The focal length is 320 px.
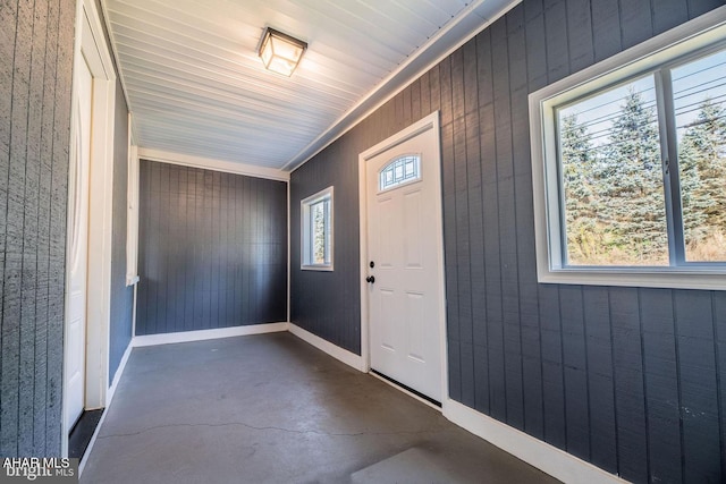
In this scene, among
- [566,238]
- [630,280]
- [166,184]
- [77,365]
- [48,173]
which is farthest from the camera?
[166,184]

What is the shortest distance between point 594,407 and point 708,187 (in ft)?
3.51

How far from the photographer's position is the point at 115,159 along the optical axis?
98.5 inches

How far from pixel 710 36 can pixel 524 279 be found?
1.25 meters

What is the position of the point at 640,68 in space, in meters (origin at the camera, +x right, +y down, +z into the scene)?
(1.25, -0.78, 1.45)

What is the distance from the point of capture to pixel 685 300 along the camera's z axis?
1276 mm

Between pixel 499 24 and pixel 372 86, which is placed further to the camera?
pixel 372 86

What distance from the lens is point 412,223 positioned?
2.73 meters

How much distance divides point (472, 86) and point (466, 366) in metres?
1.88

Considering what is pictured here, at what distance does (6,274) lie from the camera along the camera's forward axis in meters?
0.84

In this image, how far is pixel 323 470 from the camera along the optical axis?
1.70 m

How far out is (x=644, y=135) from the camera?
1.47 metres

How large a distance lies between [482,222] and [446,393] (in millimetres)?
1237

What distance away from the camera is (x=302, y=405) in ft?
8.14

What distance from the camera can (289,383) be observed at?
9.58ft

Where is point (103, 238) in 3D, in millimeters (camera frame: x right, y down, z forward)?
(-1822, -24, 2270)

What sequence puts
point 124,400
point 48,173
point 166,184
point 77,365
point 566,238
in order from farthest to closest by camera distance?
point 166,184 > point 124,400 > point 77,365 > point 566,238 > point 48,173

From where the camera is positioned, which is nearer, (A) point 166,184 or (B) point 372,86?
(B) point 372,86

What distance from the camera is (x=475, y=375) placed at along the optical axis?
6.88 feet

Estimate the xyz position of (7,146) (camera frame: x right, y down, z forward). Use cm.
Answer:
(-92, -25, 84)

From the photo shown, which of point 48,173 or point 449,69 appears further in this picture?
point 449,69

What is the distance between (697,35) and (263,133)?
144 inches

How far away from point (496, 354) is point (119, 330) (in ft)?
10.6
